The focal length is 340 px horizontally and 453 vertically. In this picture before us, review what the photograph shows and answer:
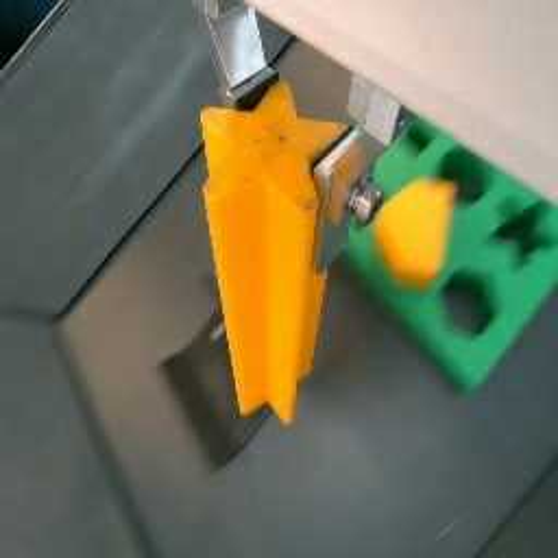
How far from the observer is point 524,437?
0.331 meters

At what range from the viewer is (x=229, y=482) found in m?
0.394

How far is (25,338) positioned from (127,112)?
28.2 cm

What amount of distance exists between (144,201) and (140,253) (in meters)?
0.058

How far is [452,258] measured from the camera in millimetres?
337

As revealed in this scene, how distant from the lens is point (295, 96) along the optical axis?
19.07 inches

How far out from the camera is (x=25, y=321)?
49.3cm

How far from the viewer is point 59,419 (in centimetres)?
43.8

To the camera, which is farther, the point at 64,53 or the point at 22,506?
the point at 64,53

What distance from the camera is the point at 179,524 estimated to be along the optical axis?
0.399 metres

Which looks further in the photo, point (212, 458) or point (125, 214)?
point (125, 214)

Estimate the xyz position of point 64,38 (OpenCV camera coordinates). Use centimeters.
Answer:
(-26.8, -23.3, 43.3)

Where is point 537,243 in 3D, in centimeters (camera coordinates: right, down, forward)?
(26.3, -2.7, 33.5)

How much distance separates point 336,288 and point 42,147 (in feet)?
1.359

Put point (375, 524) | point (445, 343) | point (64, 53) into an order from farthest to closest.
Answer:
point (64, 53), point (375, 524), point (445, 343)

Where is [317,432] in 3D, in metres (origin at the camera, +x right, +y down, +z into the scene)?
(0.050, 0.130, 0.382)

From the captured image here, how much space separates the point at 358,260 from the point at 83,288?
0.403 meters

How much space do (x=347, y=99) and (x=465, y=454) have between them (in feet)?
1.154

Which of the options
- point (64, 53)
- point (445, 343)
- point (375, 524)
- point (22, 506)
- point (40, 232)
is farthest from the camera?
point (40, 232)

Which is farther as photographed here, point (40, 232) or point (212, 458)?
point (40, 232)

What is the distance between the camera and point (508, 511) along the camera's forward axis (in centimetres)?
32.2

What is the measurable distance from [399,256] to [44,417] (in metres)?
0.453

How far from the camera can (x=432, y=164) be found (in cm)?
36.2
